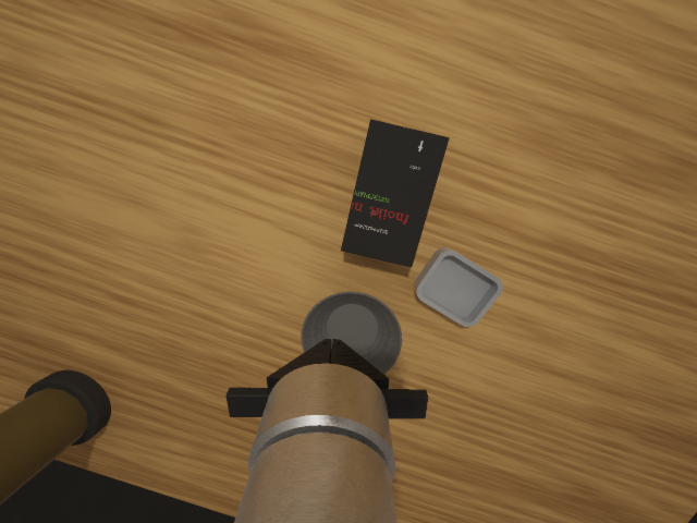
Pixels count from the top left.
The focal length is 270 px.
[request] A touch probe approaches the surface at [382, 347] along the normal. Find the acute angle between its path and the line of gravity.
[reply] 49 degrees
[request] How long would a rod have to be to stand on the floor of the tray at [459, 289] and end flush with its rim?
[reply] 0.5 inches
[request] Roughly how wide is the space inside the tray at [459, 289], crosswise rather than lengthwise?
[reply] 1.9 inches
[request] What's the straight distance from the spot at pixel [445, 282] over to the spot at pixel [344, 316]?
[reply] 4.3 inches
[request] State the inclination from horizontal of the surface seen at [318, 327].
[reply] 49 degrees
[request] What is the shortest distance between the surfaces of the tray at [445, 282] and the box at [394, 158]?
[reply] 0.8 inches
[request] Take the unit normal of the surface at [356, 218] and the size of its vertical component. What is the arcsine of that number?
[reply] 90 degrees
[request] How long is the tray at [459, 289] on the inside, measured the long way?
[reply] 2.4 inches
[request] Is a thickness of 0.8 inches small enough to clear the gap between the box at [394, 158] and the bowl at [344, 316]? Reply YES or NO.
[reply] YES
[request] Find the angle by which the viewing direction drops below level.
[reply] 78 degrees
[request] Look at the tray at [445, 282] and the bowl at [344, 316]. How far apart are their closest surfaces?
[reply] 1.2 inches
